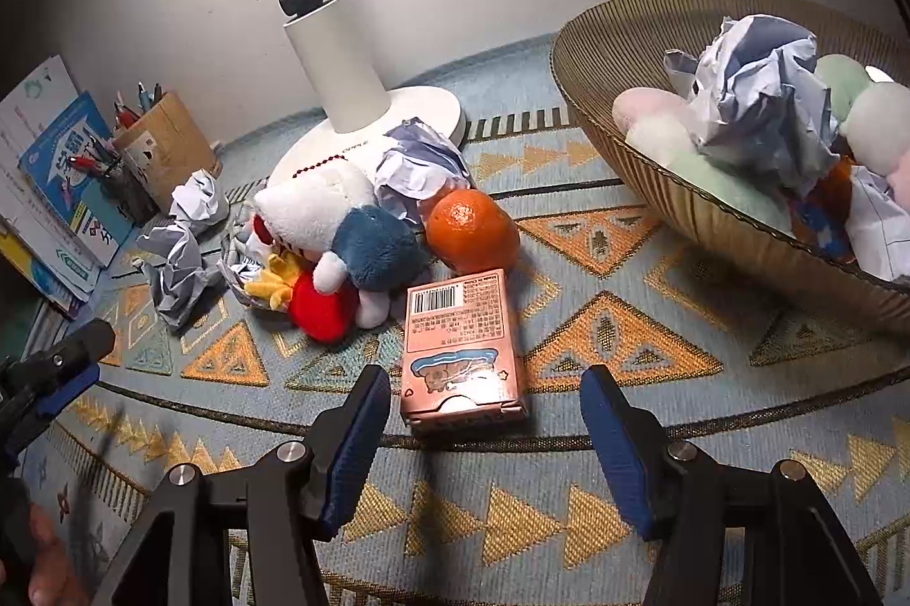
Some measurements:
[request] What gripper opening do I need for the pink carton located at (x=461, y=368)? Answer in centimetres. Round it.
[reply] 4cm
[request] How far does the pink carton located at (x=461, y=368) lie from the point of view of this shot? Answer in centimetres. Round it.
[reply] 13cm
